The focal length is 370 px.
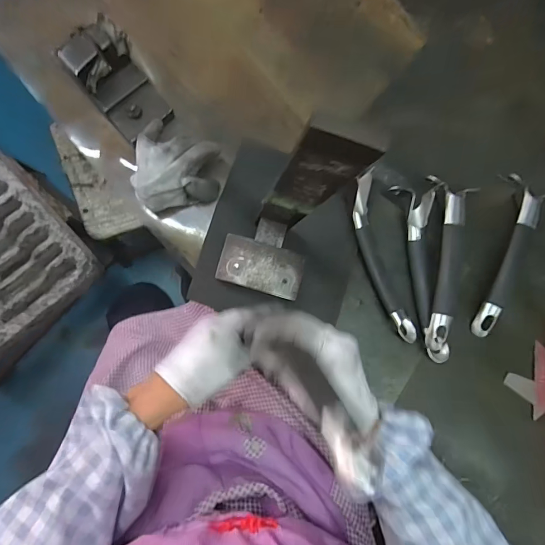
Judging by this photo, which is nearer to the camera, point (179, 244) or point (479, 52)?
point (179, 244)

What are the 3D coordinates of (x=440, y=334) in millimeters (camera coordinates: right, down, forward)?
(206, 76, 458)

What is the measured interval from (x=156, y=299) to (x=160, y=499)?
414 mm

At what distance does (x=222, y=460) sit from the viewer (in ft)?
1.354

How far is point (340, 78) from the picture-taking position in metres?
0.494

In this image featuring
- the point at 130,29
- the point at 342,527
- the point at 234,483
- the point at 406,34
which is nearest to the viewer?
the point at 234,483

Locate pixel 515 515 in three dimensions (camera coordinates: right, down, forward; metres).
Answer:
(0.328, 0.328, 0.504)

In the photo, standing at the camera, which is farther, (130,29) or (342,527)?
(130,29)

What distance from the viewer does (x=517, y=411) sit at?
498 mm

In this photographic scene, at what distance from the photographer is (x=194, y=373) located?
0.337 m

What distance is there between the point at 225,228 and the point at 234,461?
0.265 m

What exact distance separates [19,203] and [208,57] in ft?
1.361

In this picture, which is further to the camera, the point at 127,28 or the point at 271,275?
the point at 127,28

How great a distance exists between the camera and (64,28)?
0.444 m

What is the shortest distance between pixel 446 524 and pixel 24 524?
34.6cm

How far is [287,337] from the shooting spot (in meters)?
0.313

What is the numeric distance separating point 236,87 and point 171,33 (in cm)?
10.7

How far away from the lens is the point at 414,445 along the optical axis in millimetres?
311

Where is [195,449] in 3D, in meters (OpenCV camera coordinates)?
(-0.085, 0.194, 0.410)

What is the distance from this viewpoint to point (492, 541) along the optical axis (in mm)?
332

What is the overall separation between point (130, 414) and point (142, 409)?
1.0cm

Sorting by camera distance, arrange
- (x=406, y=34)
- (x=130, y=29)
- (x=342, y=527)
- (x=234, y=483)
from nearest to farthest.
1. (x=234, y=483)
2. (x=342, y=527)
3. (x=130, y=29)
4. (x=406, y=34)

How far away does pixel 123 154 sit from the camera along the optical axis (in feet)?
1.439
